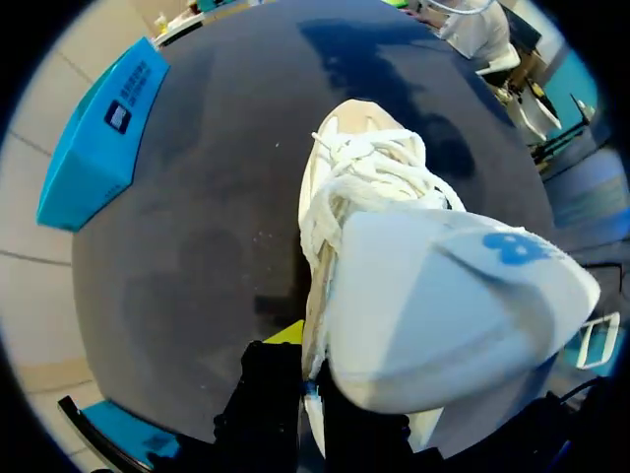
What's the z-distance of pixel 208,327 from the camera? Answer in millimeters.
Around 183 mm.
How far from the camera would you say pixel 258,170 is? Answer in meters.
It's roughly 0.202 m from the lens.
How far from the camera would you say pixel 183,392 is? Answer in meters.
Pixel 183,392 sits about 0.173 m away.
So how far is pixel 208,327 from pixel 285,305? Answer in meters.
Best guess: 0.090 m.
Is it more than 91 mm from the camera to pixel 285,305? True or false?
True.
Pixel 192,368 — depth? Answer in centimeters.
Its depth is about 17.8 cm.
